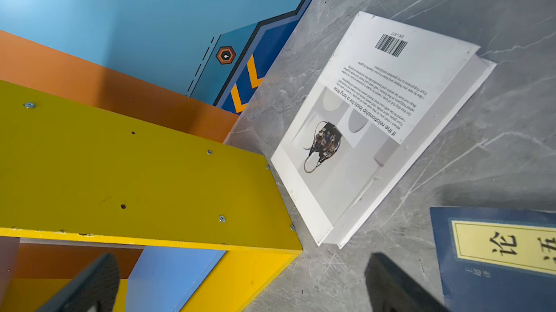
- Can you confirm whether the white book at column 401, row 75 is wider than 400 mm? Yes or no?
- no
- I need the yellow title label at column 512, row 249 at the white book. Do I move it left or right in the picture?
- left
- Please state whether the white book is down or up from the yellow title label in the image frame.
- up
